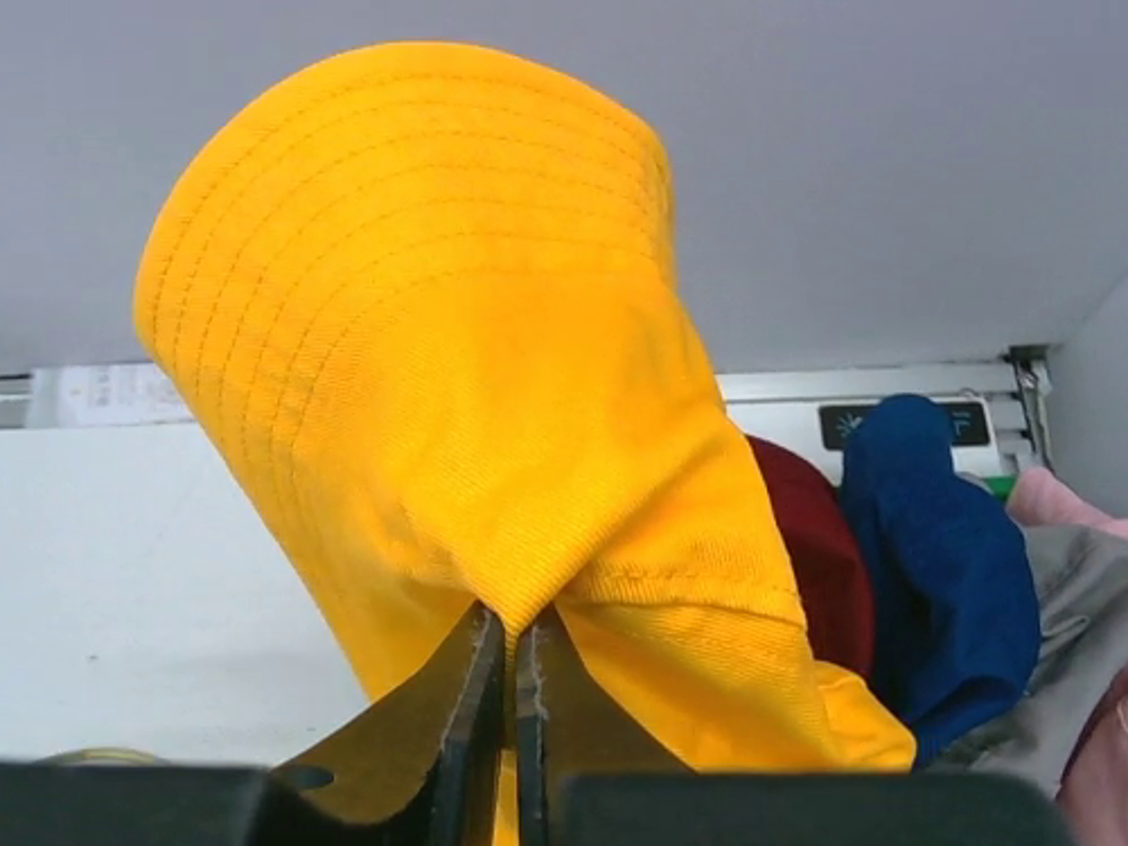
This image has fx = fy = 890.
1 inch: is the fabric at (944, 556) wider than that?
Yes.

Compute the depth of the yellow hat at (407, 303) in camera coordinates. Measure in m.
The yellow hat at (407, 303) sits about 0.150 meters away.

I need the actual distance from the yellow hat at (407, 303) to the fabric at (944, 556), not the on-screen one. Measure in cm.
That's roughly 30.4 centimeters.

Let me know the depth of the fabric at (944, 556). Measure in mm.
Around 379 millimeters.

